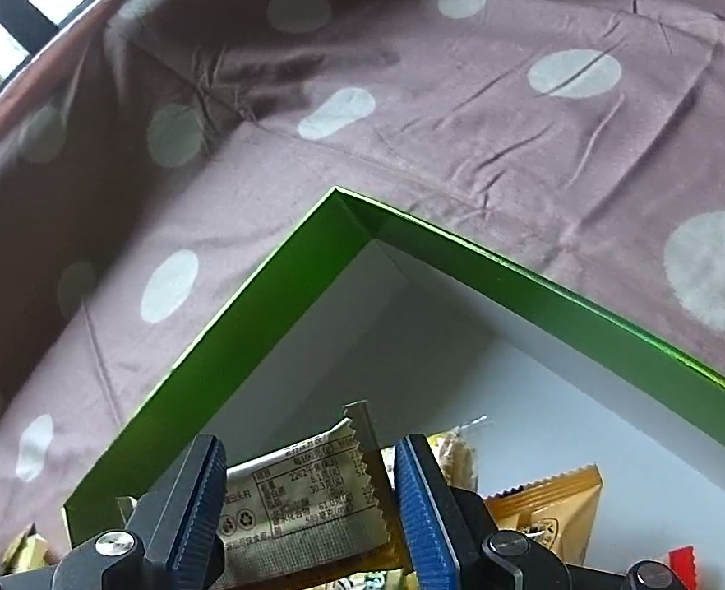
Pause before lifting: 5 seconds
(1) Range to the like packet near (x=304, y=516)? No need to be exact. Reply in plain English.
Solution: 114 millimetres, roughly.
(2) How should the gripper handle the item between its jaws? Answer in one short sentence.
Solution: Hold it gently so the wrapper doesn't tear and the contents aren't crushed.
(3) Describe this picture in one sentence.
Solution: A gripper with two blue-lined fingers is at a small printed packet in a green-rimmed box with other wrapped items, which sits on a pinkish cloth with pale spots.
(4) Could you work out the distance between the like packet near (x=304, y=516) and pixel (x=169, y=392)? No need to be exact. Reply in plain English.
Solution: It's about 118 millimetres.
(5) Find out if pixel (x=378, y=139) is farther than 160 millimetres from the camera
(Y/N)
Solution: Y
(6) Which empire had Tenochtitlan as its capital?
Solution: The Aztec Empire
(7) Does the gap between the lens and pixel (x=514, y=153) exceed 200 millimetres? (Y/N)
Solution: Y
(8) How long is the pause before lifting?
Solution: 5 seconds
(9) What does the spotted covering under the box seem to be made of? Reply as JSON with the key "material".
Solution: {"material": "fabric"}
